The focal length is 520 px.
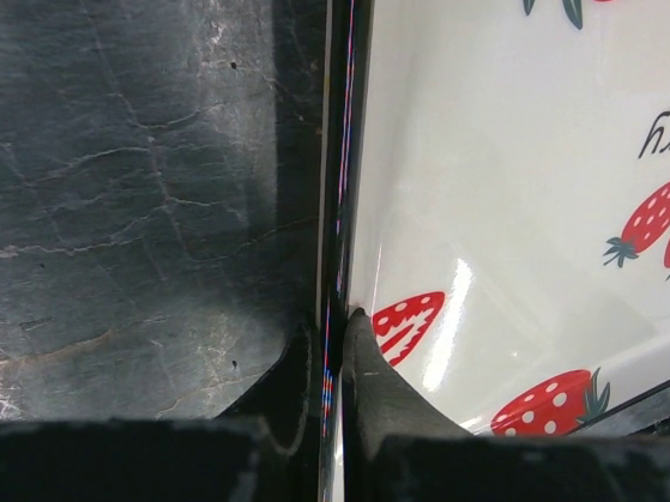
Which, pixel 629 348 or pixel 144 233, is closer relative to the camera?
pixel 144 233

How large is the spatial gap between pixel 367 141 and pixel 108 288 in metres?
0.07

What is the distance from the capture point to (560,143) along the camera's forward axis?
0.505 ft

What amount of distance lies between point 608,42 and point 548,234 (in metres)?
0.06

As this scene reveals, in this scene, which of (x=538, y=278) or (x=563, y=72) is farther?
(x=538, y=278)

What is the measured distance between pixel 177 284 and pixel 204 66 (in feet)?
0.17

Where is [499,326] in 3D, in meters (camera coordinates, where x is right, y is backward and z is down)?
(0.062, -0.195, 0.029)

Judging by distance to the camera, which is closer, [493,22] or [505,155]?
[493,22]

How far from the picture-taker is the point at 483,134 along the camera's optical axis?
0.14m

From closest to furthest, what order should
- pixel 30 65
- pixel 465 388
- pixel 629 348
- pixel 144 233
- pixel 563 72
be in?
pixel 30 65 → pixel 144 233 → pixel 563 72 → pixel 465 388 → pixel 629 348

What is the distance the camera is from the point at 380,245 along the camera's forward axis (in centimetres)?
14.4

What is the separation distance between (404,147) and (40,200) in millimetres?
81

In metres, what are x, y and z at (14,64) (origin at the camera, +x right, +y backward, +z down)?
(-0.052, -0.085, -0.031)

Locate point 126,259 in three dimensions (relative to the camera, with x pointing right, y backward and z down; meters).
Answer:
(-0.046, -0.114, 0.002)

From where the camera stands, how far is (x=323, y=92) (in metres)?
0.11

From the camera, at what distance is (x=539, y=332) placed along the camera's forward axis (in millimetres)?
213

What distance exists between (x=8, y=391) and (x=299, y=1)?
0.350 feet

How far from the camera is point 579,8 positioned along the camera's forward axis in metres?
0.13

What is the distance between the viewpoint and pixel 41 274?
0.351 feet

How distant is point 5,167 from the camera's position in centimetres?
9.3

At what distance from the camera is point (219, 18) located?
9.6 centimetres

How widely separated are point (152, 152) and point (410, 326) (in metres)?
0.10

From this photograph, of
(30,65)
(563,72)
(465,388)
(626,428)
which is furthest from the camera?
(626,428)
